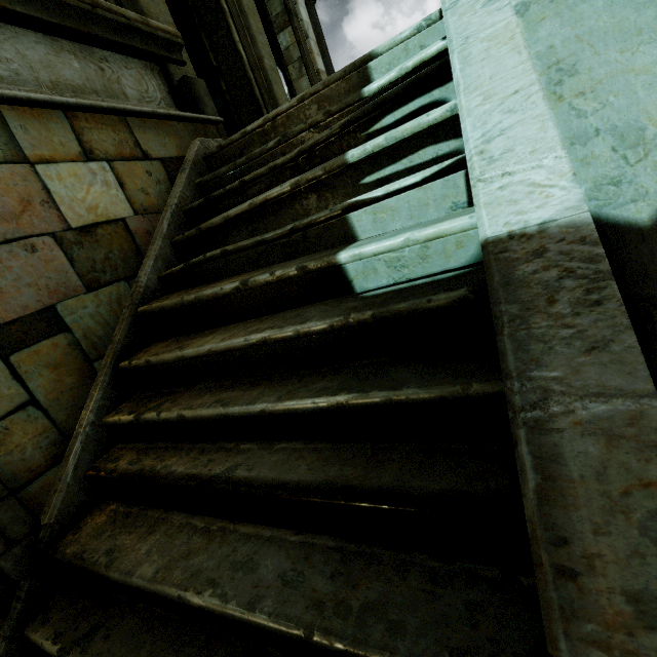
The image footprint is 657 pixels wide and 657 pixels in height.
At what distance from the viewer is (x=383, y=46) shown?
7.80 ft

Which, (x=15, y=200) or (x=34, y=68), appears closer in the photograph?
(x=15, y=200)

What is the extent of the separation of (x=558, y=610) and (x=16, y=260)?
291 centimetres

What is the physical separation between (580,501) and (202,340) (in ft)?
6.24

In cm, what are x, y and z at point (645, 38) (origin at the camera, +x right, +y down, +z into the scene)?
(129, -118, 133)

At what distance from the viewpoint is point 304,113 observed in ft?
9.14

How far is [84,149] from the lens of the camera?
2.46 metres

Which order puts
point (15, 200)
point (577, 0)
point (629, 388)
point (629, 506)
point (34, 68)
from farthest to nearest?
point (34, 68), point (15, 200), point (577, 0), point (629, 388), point (629, 506)

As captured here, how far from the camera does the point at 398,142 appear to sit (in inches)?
72.8

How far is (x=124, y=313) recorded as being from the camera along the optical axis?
2.47m

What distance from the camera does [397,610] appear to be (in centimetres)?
98

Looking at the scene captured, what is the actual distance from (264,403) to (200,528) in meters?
0.69

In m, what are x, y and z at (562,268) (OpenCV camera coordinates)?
(0.72, -0.18, 1.01)

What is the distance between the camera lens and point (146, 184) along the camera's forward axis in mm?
2855

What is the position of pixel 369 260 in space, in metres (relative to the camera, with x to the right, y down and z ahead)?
(0.20, -0.34, 1.65)

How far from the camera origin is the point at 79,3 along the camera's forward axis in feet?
8.54

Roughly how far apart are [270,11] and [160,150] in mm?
7353

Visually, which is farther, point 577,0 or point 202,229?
point 202,229

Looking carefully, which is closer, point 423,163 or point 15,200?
point 423,163

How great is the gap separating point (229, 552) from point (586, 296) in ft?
5.31

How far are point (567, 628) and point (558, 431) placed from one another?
41 cm

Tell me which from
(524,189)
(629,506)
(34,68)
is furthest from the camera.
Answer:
(34,68)

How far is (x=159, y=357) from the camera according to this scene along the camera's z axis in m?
2.09
